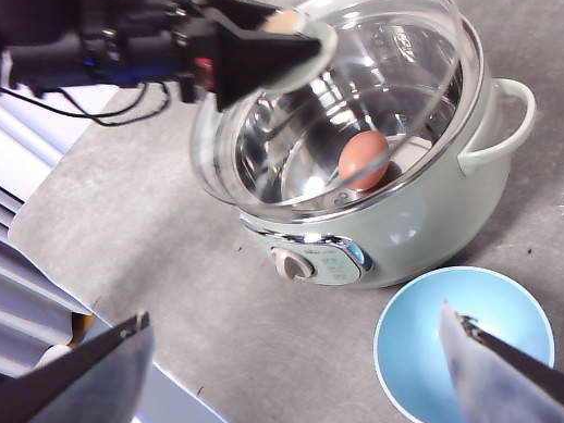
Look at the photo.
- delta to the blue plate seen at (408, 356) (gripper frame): 8.4 cm to the right, 15.4 cm down, 20.0 cm forward
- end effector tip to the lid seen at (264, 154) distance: 34.0 cm
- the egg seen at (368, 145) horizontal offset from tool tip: 5.9 cm to the right
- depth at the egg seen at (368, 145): 42.1 cm
